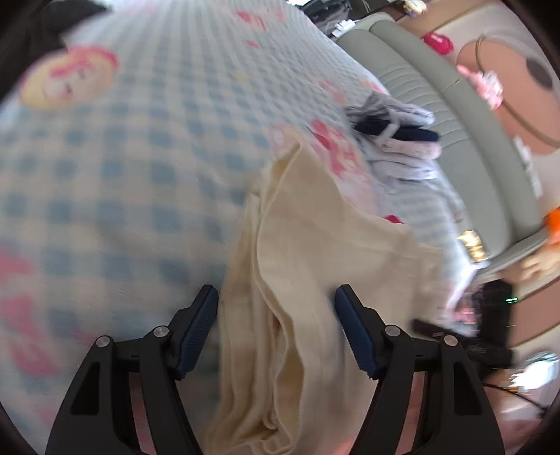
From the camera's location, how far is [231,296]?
0.109 meters

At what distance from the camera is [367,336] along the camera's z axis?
0.073 m

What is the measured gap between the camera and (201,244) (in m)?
0.115

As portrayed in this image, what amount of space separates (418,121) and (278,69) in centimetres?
33.9

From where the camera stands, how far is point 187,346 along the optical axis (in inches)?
2.61

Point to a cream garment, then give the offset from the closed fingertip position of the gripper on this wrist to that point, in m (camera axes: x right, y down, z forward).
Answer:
(315, 280), offset (0.022, -0.008, -0.016)

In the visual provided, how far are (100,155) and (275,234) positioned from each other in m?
0.117

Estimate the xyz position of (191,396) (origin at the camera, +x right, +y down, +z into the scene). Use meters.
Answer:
(-0.042, 0.082, 0.077)

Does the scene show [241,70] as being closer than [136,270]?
No

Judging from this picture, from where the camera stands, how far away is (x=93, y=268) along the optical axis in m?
0.071

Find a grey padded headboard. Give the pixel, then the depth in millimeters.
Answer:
[437, 104], 601 millimeters

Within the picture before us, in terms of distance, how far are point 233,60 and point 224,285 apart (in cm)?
30.0

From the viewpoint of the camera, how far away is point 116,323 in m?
0.070

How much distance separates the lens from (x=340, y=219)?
143 mm

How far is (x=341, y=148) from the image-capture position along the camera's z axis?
1.033 ft

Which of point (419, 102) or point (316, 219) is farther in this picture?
point (419, 102)

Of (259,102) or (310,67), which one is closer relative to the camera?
(259,102)

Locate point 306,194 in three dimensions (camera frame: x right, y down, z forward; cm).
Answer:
(1.9, -2.3, 13.0)

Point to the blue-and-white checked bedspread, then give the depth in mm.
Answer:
[139, 157], 106 mm

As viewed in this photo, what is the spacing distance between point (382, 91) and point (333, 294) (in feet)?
2.706
